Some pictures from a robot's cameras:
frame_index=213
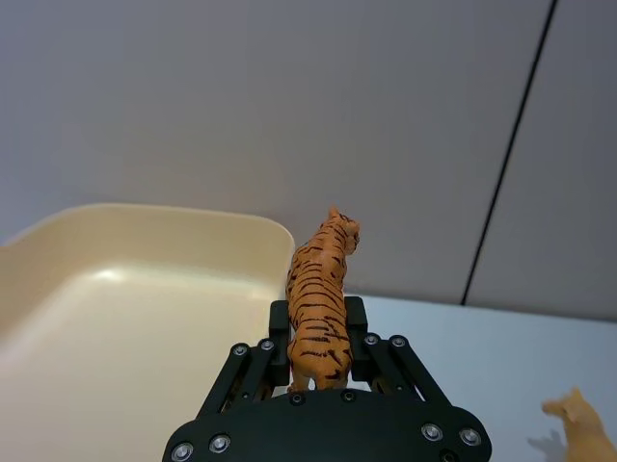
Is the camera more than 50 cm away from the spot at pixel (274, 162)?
No.

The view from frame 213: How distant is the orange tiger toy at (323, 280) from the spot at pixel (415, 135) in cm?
19.0

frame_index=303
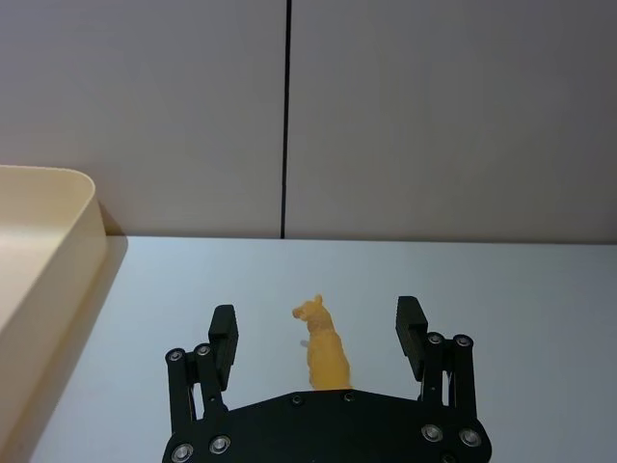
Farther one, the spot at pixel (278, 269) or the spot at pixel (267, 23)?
spot at pixel (278, 269)

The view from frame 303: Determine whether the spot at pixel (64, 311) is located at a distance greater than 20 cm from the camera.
Yes.

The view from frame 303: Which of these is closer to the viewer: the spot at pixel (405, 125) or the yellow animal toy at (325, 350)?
yellow animal toy at (325, 350)

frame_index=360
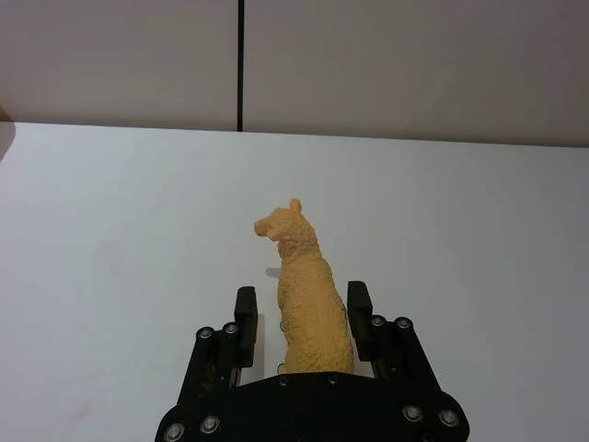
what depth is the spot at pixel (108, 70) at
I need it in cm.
27.0

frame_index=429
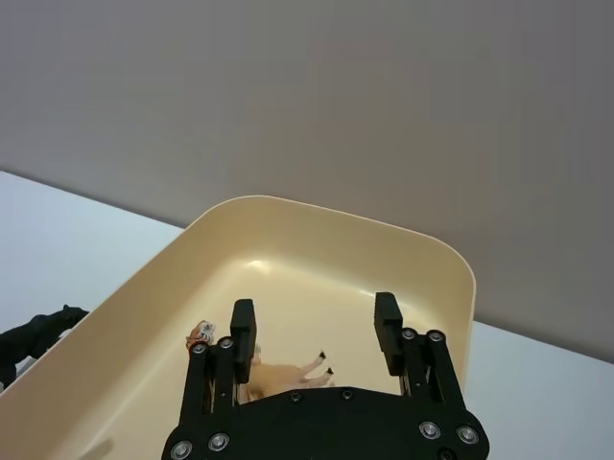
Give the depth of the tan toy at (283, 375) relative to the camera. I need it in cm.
30.9

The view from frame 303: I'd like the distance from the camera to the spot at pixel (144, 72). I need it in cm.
31.4

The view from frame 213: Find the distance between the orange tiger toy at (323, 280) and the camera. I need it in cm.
16.2

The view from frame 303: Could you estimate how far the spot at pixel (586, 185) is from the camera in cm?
40.3

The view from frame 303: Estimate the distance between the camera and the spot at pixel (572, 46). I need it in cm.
30.8

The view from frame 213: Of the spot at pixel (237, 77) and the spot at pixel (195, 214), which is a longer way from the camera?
spot at pixel (195, 214)

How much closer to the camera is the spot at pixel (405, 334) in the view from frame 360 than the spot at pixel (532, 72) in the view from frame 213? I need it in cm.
12.0

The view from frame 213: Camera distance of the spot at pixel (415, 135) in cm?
30.4

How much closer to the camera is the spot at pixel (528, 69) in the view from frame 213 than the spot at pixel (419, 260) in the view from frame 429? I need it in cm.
5.9

